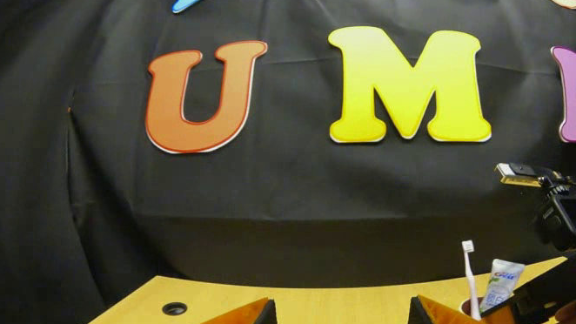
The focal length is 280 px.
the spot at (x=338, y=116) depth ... 22 inches
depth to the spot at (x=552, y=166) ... 17 inches
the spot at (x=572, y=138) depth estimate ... 16 inches
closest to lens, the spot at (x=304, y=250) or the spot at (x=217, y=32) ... the spot at (x=304, y=250)
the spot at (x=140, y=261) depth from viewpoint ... 23 inches
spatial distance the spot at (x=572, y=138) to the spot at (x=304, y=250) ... 29 inches
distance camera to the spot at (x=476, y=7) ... 20 inches
